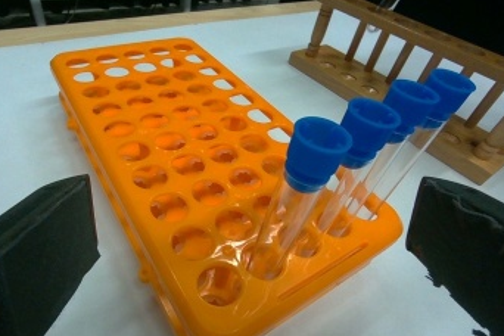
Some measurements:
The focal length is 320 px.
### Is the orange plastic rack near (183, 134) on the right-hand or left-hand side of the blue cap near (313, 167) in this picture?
left

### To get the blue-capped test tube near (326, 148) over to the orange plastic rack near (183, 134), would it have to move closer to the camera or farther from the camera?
farther

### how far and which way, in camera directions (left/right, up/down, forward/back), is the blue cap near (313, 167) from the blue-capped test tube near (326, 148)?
5 millimeters to the left; 6 millimeters down; 5 millimeters back

